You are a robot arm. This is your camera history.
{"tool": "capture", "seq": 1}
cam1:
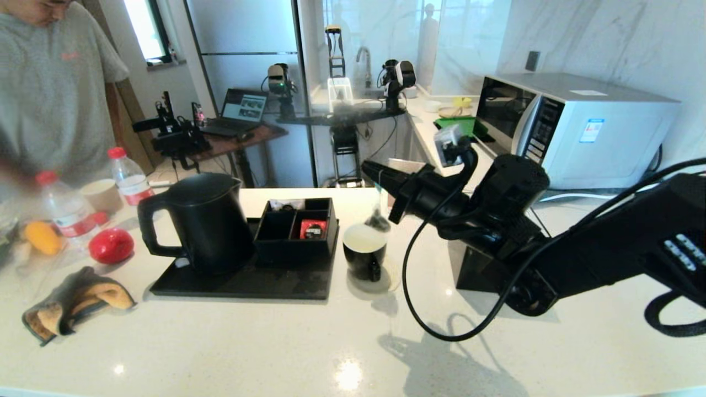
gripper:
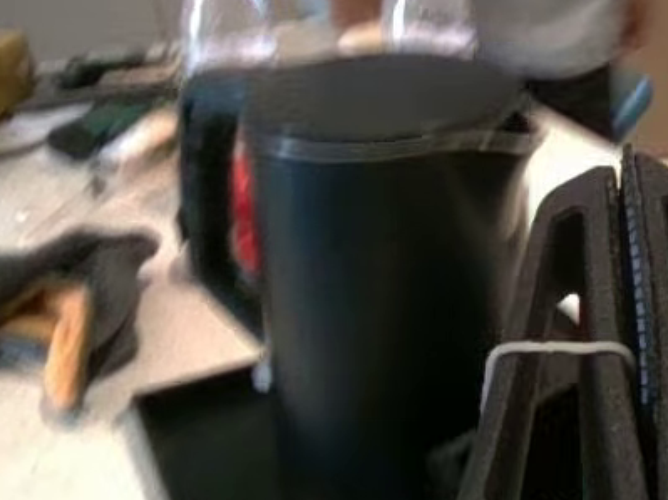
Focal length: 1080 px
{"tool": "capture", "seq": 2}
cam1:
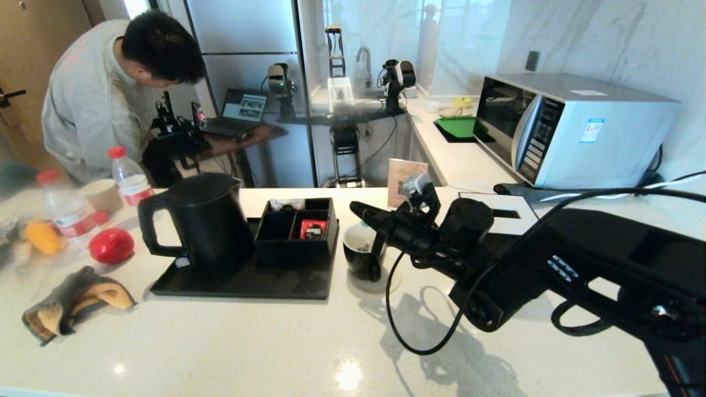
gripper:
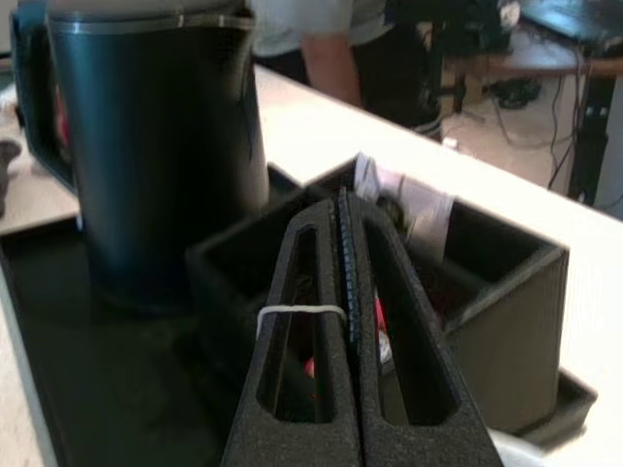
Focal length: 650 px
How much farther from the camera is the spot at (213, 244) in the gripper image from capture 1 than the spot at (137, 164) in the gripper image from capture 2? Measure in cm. 20.2 cm.
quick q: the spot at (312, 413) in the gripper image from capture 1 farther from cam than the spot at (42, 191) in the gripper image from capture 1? No.
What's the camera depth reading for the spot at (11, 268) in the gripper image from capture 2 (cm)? Around 47.2 cm.
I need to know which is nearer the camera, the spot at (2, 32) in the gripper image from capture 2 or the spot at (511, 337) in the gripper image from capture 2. The spot at (511, 337) in the gripper image from capture 2.
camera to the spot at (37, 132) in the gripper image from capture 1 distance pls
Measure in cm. Around 103.7 cm.
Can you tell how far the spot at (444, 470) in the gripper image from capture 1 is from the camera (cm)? Around 43.5 cm.
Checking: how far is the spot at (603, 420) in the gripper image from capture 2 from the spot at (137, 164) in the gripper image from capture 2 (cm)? Around 28.3 cm.
